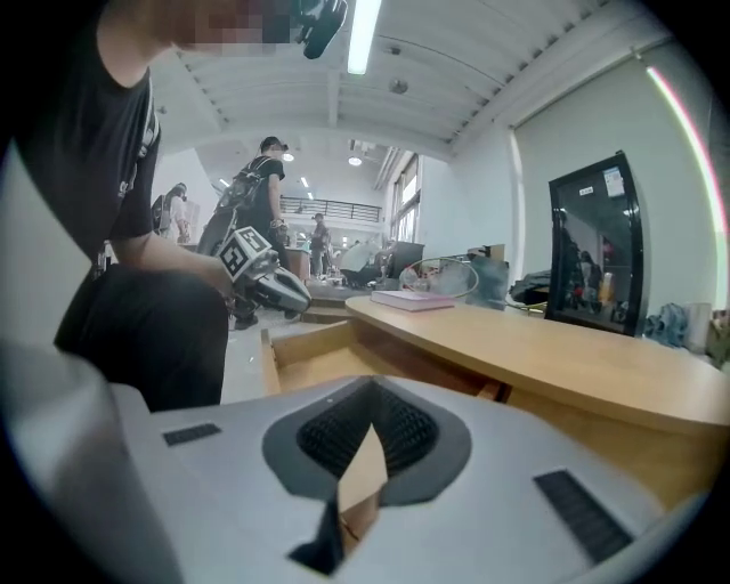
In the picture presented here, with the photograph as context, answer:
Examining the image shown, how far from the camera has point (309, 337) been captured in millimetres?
359

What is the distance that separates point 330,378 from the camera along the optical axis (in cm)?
30.2

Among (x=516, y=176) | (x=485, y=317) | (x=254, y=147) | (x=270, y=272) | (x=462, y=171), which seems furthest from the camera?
(x=254, y=147)

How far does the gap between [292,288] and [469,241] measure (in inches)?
93.62

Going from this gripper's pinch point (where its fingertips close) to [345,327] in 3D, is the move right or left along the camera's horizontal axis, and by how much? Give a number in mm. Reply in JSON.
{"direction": "left", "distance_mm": 60}

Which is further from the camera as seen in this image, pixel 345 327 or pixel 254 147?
pixel 254 147

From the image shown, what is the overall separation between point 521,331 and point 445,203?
3.04 meters

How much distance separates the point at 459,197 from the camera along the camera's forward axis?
2309 mm

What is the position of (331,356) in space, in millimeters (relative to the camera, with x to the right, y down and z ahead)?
(-94, 156, 373)

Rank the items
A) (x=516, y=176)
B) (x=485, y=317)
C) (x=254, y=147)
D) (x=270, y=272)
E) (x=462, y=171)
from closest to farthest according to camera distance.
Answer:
1. (x=270, y=272)
2. (x=485, y=317)
3. (x=516, y=176)
4. (x=462, y=171)
5. (x=254, y=147)

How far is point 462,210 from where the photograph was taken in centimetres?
223.9

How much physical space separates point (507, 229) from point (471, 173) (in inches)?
45.16

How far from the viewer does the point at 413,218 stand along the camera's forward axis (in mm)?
4744

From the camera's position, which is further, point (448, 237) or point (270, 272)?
point (448, 237)

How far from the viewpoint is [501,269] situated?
1408 mm

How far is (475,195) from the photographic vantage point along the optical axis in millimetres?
1963

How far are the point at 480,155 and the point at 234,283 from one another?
2.93m

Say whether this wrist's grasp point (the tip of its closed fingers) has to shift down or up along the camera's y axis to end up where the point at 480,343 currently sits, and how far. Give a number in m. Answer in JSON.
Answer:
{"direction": "down", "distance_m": 0.026}

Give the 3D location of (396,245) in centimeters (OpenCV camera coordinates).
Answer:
(40.1, -71.0, 276.5)

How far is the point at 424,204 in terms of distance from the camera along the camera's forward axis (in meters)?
3.53

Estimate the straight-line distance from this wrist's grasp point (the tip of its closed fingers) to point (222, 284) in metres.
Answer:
0.32

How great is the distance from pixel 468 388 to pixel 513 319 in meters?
0.28

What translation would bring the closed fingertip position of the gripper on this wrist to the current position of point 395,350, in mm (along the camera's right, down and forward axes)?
(63, 98, 293)

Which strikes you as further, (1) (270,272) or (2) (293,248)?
(2) (293,248)

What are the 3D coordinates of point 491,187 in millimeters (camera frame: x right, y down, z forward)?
(1454, -1239, 1667)

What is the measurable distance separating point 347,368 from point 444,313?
27.8 centimetres

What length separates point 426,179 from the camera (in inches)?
136.38
